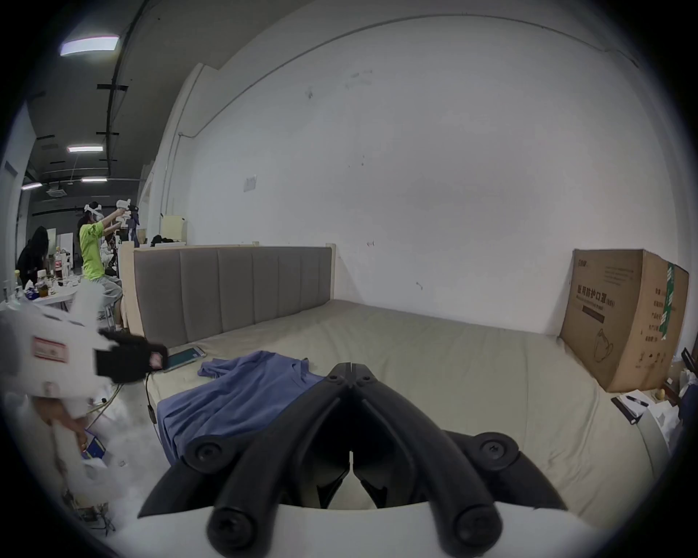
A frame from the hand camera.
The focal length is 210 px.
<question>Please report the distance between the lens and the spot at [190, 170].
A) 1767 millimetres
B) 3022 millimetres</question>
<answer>B)</answer>
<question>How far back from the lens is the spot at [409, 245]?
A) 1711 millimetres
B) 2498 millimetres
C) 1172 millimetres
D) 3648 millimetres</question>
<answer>C)</answer>
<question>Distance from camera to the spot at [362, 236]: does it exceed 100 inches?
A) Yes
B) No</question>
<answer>B)</answer>
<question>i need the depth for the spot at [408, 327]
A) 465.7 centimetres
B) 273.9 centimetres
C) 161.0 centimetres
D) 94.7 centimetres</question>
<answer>D)</answer>
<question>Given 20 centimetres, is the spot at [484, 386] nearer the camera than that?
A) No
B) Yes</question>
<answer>A)</answer>
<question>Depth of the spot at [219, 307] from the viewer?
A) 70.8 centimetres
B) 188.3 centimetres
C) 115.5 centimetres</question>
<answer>A)</answer>
